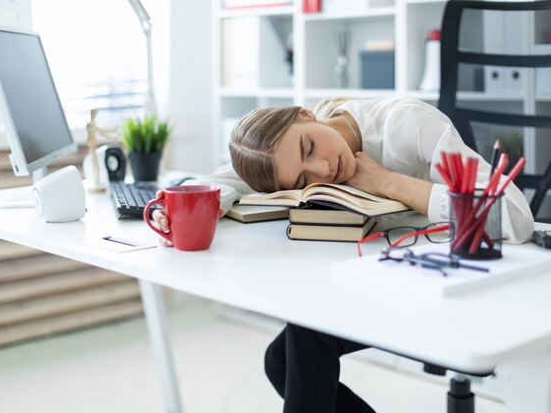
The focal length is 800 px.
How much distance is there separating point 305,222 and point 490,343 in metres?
0.58

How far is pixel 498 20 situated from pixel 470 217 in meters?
1.19

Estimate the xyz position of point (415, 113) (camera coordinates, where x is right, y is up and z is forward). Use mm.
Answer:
(270, 180, 1537)

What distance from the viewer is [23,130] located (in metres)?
1.72

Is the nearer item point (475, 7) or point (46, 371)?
point (475, 7)

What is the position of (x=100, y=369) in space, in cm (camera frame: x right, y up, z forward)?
(-58, -54, 265)

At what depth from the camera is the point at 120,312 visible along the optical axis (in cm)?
312

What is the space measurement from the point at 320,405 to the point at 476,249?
40 centimetres

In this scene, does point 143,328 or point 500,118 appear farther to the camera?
point 143,328

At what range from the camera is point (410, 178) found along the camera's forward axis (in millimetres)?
1400

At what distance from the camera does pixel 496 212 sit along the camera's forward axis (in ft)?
3.54

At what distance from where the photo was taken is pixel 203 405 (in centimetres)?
236

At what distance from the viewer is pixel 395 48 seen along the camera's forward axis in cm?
277

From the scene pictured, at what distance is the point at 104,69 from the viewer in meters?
3.15

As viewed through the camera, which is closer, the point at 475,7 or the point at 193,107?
the point at 475,7

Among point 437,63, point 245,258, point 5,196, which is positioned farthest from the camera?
point 437,63

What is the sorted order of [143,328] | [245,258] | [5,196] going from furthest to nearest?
[143,328]
[5,196]
[245,258]

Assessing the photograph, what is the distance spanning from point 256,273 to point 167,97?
2.29m

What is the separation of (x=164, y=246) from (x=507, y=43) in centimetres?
123

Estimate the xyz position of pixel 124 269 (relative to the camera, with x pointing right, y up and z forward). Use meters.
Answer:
(-0.22, -0.09, 1.18)

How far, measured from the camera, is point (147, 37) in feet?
7.63

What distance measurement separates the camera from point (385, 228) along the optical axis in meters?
1.40

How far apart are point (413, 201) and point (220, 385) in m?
1.35
